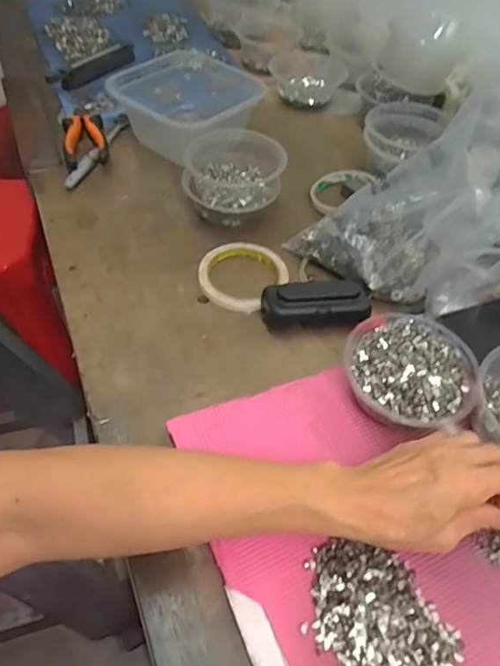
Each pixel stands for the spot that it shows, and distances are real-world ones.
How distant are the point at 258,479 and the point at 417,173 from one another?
0.412 meters

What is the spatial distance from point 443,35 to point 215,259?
1.522 ft

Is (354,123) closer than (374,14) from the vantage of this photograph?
Yes

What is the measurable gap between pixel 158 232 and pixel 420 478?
0.398 m

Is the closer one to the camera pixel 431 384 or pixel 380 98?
pixel 431 384

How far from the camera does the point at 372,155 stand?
663 millimetres

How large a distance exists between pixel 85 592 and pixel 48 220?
57.3cm

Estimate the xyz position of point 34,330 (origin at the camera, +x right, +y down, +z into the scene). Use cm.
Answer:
(-42.6, -0.4, 99.6)

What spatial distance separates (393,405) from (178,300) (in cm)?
24.3

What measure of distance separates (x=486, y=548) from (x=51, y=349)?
2.874 ft

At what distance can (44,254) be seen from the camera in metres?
0.895

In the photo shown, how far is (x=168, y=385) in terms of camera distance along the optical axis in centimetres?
46.6

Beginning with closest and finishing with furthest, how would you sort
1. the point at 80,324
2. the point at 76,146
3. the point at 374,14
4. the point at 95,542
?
the point at 95,542 → the point at 80,324 → the point at 76,146 → the point at 374,14

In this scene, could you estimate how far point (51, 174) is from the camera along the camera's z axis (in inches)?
25.55

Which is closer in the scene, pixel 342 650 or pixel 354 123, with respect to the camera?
pixel 342 650

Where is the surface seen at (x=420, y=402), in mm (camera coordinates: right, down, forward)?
(140, 57, 412)

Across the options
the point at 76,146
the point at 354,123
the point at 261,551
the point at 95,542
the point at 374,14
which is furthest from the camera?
the point at 374,14

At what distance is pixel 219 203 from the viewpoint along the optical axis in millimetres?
580

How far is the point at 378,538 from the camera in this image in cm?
32.7

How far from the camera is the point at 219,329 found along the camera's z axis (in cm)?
51.2

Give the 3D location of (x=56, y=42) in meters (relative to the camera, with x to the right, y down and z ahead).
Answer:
(-0.330, -0.496, 0.863)

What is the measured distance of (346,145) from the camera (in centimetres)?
77.9

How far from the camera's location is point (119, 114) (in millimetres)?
730
